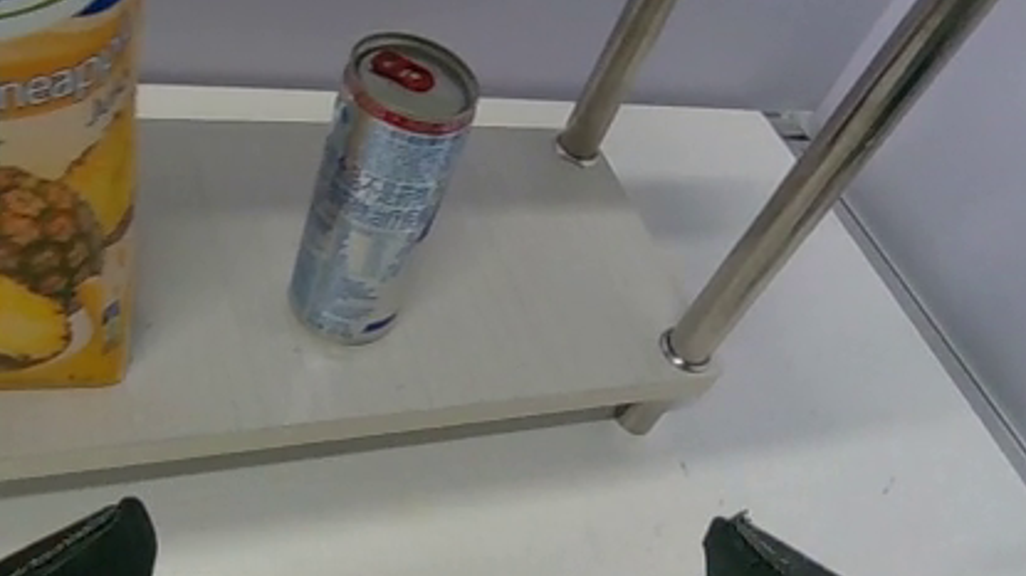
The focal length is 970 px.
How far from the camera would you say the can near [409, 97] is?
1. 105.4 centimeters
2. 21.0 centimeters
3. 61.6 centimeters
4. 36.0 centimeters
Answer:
4
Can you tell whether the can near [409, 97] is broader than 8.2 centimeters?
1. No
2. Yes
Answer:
1
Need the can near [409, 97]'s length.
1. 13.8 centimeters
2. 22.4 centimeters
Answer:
1
